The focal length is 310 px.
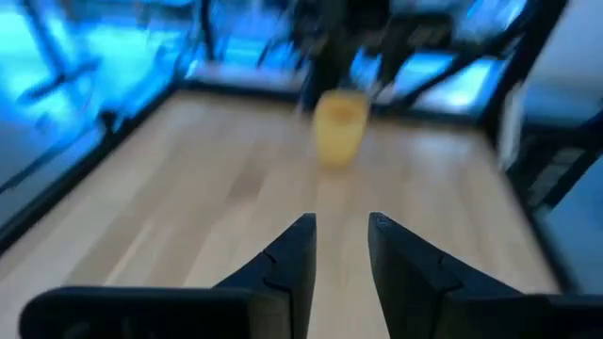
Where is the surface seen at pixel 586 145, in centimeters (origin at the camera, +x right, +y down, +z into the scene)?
(60.8, -5.9, 65.0)

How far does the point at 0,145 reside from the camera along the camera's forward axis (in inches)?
71.62

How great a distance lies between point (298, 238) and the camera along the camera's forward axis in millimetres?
83

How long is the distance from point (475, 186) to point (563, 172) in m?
0.337

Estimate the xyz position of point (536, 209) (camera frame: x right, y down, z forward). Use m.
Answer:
(0.379, 0.060, 0.492)

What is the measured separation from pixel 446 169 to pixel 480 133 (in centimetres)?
17.7

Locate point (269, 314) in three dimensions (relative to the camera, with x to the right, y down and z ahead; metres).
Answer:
(-0.005, 0.019, 0.041)

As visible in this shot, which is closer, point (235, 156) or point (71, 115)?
point (235, 156)

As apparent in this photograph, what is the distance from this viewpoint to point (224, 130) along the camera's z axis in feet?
2.040

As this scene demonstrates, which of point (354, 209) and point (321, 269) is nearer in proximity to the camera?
point (321, 269)

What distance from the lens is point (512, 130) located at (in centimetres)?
59.4

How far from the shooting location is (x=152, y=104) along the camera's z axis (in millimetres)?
663

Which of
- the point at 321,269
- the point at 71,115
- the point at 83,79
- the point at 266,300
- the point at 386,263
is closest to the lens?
the point at 266,300

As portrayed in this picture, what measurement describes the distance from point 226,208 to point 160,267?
0.402 ft

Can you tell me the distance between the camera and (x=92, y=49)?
2857 mm

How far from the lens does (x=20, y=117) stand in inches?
80.92

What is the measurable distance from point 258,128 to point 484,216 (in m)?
0.441

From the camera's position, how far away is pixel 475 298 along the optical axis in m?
0.049

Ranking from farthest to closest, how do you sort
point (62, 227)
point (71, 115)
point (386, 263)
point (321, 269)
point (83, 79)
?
point (83, 79)
point (71, 115)
point (62, 227)
point (321, 269)
point (386, 263)

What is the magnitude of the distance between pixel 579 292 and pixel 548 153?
15.88 inches

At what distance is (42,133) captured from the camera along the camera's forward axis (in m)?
1.920

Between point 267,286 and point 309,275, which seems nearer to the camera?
point 267,286

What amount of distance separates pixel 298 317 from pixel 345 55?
35.0 cm
